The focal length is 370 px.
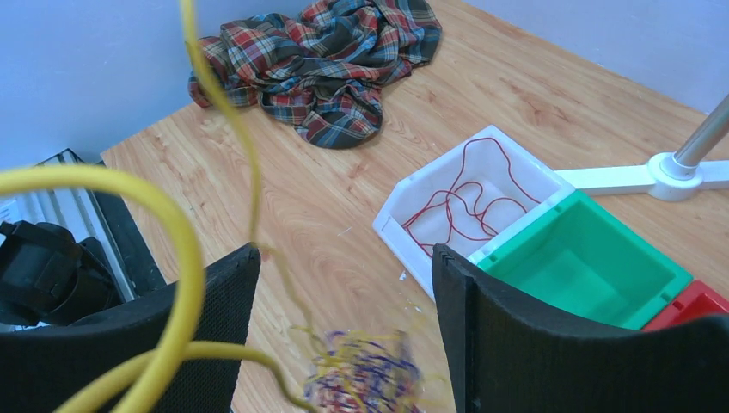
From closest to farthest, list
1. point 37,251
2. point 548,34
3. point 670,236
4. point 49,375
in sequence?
point 49,375
point 37,251
point 670,236
point 548,34

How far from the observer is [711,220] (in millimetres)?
427

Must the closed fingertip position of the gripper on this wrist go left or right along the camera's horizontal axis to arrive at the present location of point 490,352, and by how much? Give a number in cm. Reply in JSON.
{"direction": "right", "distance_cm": 3.5}

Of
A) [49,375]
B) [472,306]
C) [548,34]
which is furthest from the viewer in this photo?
[548,34]

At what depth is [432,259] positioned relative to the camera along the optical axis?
0.146m

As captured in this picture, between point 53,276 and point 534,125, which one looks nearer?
point 53,276

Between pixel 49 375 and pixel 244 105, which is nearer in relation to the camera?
pixel 49 375

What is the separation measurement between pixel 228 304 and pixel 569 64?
667 mm

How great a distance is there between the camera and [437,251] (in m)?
0.140

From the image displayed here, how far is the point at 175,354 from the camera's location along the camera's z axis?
0.263 ft

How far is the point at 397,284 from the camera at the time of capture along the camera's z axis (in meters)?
0.424

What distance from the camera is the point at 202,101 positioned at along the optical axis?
603mm

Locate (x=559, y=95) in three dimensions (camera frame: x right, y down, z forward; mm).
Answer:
(303, -167, 562)

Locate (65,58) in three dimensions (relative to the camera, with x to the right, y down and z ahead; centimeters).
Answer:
(-42.7, -21.1, 52.8)

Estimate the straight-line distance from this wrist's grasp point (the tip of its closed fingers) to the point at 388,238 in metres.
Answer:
0.274

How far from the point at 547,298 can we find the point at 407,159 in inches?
9.76

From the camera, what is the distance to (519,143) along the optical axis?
0.519 meters

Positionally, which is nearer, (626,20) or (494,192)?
(494,192)

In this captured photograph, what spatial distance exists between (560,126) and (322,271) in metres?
0.391

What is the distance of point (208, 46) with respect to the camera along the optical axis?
1.826 feet

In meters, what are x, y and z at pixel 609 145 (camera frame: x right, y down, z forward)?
(0.339, -0.080, 0.500)

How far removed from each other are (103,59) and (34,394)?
0.663 m

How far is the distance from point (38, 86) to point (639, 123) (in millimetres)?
861

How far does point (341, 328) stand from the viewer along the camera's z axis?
0.404 meters

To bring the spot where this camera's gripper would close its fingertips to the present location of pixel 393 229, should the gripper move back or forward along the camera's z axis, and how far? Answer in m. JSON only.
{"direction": "forward", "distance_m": 0.266}

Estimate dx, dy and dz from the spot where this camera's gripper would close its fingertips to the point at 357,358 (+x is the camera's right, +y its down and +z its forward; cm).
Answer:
(0.2, 14.1, 23.6)

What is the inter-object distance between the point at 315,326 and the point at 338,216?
14.3 centimetres
